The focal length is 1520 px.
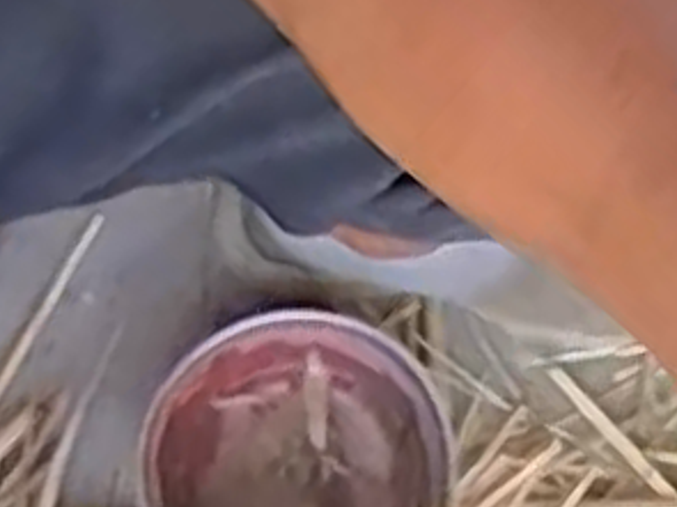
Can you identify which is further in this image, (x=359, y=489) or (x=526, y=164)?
(x=359, y=489)

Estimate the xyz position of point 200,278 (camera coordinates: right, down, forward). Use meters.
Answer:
(-0.080, 0.014, 0.893)

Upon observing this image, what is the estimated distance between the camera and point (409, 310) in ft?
2.876

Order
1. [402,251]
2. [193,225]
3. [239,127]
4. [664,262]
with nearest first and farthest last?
[664,262] → [239,127] → [402,251] → [193,225]

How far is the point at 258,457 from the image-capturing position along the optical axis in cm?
86.0

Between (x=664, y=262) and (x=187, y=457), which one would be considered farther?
(x=187, y=457)

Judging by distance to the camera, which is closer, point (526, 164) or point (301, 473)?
point (526, 164)

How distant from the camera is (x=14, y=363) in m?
0.881

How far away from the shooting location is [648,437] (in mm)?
857

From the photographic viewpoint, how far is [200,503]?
85.3 centimetres

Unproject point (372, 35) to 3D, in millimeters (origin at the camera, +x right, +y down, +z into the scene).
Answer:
(8, -51, 354)

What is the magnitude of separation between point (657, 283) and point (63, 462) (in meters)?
0.574

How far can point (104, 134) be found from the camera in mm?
483

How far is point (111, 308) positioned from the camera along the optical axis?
87.7 centimetres

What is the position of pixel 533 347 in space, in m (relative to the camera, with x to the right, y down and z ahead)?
(0.112, 0.054, 0.874)

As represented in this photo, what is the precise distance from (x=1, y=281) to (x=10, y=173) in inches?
15.04

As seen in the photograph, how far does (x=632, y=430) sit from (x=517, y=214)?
21.13 inches

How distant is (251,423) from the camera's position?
86.6cm

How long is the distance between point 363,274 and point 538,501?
0.161 metres

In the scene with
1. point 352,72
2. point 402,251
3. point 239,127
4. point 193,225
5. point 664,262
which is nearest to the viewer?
point 664,262

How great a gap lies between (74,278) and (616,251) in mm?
600

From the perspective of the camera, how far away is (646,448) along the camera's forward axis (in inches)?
33.60

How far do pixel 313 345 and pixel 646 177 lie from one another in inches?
21.48
